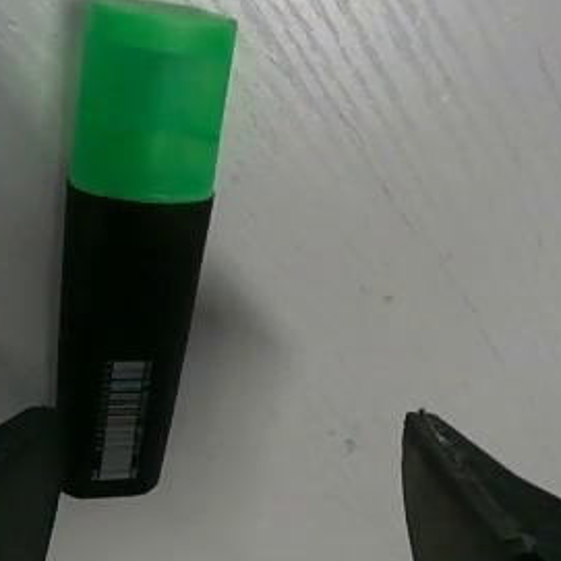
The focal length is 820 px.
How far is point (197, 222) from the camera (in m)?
0.155
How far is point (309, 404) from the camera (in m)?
0.203
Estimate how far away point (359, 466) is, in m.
0.218
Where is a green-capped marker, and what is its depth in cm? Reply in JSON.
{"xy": [156, 61], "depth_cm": 13.7}
